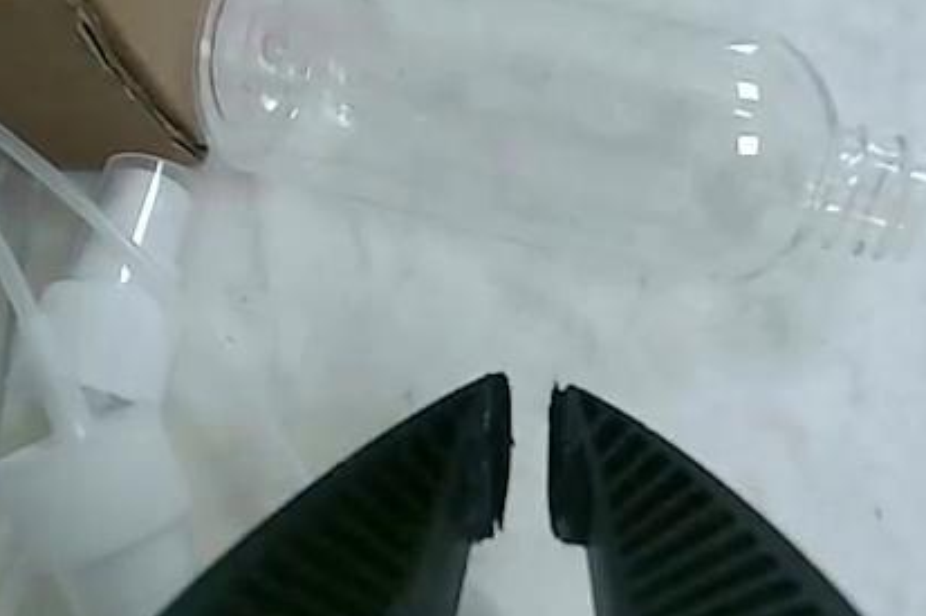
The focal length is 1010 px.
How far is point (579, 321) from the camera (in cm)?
17.4
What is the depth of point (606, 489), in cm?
11.9
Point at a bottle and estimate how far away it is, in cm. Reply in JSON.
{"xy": [395, 79], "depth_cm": 19.0}
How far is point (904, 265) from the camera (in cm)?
17.7
